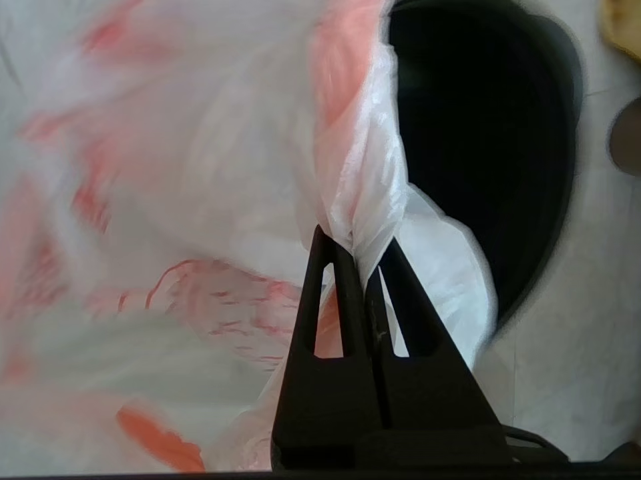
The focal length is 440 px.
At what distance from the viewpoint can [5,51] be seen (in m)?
0.357

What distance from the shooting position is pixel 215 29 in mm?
399

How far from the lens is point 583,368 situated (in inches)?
36.58

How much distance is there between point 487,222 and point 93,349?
16.44 inches

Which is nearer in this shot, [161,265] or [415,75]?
[415,75]

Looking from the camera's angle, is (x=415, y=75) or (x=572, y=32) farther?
(x=572, y=32)

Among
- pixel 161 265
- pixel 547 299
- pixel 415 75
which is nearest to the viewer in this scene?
pixel 415 75

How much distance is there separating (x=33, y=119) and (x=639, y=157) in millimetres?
854

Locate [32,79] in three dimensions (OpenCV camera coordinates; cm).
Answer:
(-25.1, -14.0, 37.2)

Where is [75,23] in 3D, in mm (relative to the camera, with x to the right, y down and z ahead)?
(-211, -187, 371)

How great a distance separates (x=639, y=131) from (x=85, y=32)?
0.788 metres

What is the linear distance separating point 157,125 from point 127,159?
45mm

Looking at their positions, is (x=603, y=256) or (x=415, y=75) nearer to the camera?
(x=415, y=75)

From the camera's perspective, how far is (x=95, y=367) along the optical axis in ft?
1.529

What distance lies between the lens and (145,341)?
0.481 metres

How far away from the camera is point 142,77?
39.8cm

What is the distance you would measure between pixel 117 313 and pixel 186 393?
5.14 inches

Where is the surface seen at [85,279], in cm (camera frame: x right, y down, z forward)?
(-23.9, 4.1, 43.5)

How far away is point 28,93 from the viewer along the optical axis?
1.230 ft

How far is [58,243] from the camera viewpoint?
41.4cm

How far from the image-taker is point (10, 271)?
0.406m

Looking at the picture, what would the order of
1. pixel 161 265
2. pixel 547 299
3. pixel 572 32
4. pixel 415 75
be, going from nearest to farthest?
pixel 415 75 < pixel 161 265 < pixel 572 32 < pixel 547 299

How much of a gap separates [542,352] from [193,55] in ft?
2.659
